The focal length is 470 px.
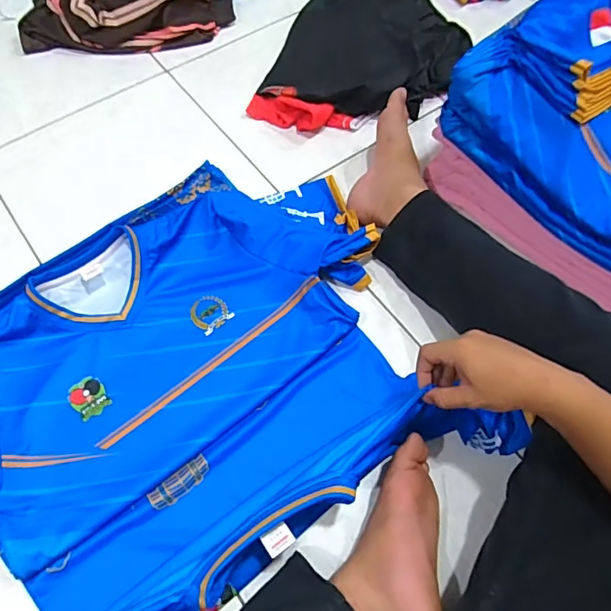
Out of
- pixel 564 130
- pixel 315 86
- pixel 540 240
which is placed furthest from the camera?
pixel 315 86

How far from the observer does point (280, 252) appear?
71.1 centimetres

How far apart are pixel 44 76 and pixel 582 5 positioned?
0.917 metres

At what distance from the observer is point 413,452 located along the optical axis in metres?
0.559

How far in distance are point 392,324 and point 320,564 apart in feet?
1.140

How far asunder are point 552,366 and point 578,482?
12.0 cm

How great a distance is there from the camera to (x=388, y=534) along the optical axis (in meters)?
0.518

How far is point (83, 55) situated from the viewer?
36.93 inches

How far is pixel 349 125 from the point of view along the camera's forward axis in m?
0.895

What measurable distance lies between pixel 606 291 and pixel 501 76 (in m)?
0.352

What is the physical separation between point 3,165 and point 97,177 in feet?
0.572

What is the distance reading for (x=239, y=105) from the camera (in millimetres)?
906

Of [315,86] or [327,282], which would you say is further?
[315,86]

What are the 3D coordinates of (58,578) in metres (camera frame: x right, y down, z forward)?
(-0.299, 0.331, 0.536)

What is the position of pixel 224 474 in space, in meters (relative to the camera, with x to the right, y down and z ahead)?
(-0.108, 0.225, 0.607)

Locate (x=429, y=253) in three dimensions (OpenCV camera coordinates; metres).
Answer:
(0.184, -0.077, 0.720)

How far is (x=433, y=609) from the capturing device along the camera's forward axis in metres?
0.485

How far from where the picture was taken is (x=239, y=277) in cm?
71.2

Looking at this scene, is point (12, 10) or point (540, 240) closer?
point (540, 240)

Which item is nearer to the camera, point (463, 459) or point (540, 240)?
point (463, 459)

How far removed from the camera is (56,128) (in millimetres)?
862

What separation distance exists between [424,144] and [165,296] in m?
0.550

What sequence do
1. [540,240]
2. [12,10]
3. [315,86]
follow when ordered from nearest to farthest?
1. [540,240]
2. [315,86]
3. [12,10]
